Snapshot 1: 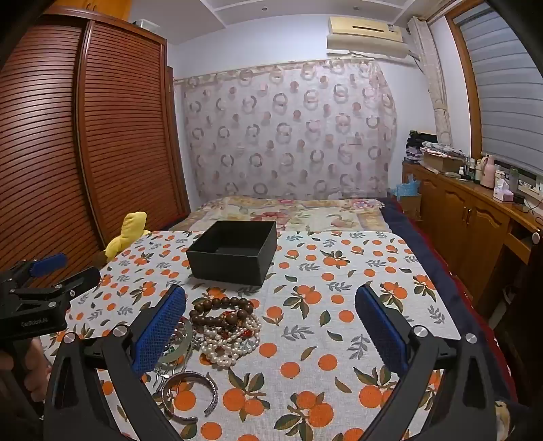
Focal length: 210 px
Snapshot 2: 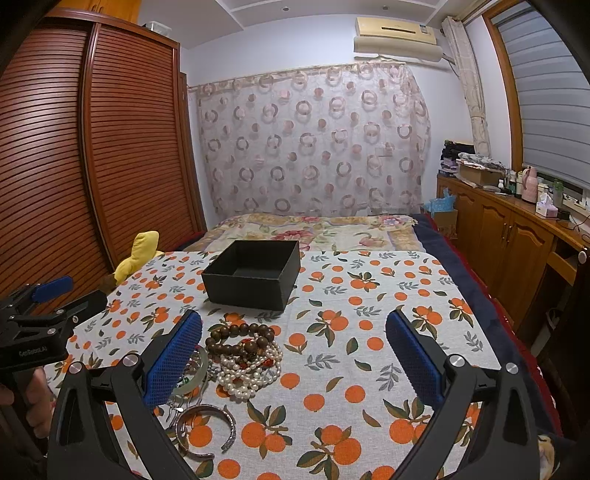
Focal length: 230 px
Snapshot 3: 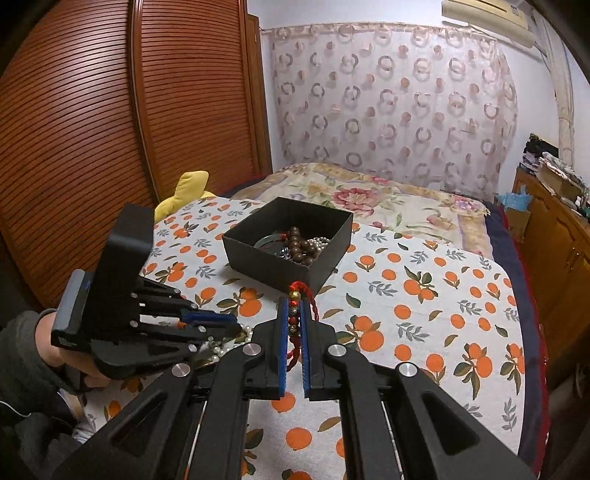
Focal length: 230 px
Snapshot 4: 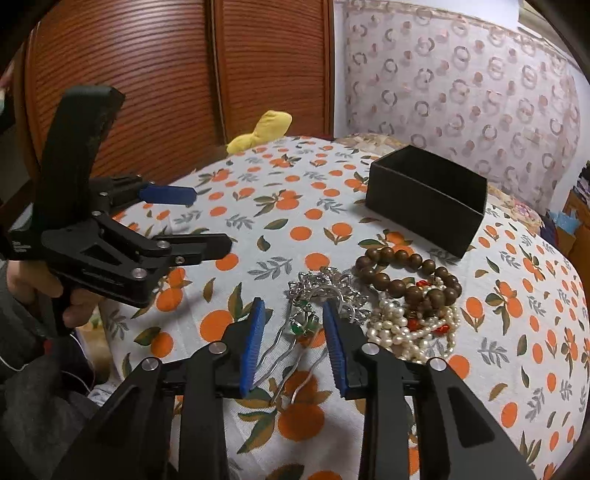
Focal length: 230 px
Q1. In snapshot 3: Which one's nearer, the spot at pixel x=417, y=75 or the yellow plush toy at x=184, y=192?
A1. The yellow plush toy at x=184, y=192.

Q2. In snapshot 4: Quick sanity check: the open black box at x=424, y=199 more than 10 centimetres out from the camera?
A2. Yes.

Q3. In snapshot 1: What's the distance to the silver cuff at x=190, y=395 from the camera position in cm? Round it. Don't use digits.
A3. Sixteen centimetres.

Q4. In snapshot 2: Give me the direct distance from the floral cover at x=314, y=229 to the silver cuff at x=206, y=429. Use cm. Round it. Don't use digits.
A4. One hundred twenty-eight centimetres.

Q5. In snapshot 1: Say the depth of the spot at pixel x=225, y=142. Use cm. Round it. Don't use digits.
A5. Two hundred eleven centimetres.

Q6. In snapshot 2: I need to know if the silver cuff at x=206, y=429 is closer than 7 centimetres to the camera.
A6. No.

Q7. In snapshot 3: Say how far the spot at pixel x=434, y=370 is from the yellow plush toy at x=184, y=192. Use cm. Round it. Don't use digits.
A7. Seventy-four centimetres.

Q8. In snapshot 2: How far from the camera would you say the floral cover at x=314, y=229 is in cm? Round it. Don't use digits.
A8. One hundred thirty-nine centimetres.

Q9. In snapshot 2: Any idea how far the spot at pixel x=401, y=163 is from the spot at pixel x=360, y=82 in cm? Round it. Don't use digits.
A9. Eighty-seven centimetres.

